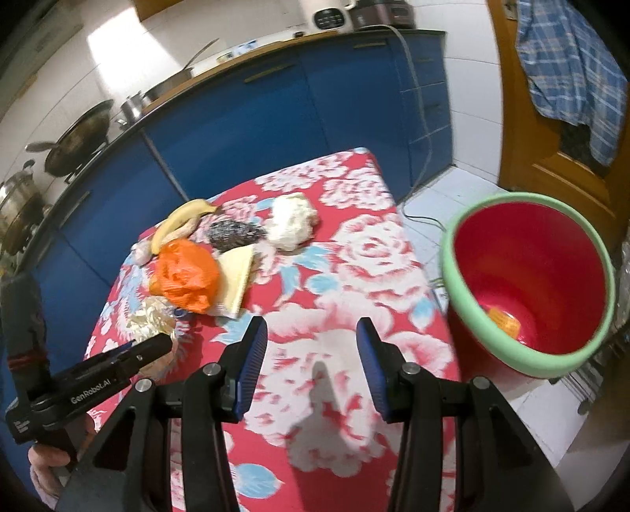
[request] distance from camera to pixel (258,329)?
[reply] 10.8 centimeters
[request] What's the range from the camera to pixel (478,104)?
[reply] 75.9 centimeters
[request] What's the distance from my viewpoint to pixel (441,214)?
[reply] 96.0 centimeters
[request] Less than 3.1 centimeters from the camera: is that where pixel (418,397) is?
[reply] no
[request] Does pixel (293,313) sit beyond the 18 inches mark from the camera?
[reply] no
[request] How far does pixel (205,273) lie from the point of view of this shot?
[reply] 21.1 centimeters
